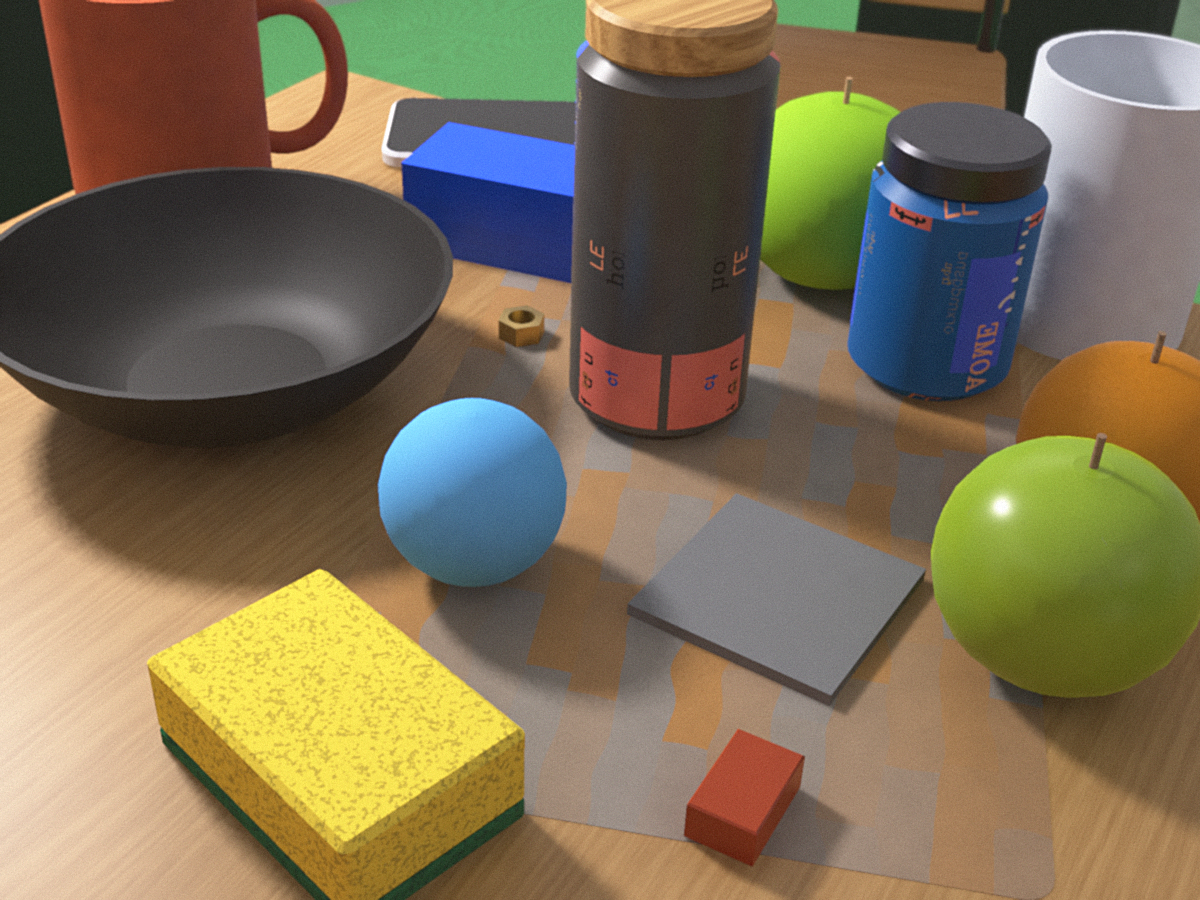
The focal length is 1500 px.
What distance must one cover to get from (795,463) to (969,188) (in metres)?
0.109

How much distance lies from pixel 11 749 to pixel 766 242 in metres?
0.337

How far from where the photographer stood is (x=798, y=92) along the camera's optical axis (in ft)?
6.688

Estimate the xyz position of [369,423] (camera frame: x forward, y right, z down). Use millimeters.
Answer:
(533, -82, -9)

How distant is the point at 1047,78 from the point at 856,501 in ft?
0.573

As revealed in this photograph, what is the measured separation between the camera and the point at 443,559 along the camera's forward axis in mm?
435

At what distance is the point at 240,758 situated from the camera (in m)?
0.364

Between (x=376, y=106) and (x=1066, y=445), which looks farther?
(x=376, y=106)

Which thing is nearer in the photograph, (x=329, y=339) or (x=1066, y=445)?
(x=1066, y=445)

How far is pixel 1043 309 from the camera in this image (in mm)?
578

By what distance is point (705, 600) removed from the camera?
454mm

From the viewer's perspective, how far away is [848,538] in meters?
0.481

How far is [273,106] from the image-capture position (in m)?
0.761

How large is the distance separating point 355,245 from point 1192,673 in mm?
336

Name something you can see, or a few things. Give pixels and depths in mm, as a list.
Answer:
- bowl (216, 301): 585 mm
- jar (948, 249): 515 mm

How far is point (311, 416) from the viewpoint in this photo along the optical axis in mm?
492

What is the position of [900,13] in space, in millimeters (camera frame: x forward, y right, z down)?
(2794, 558, -811)
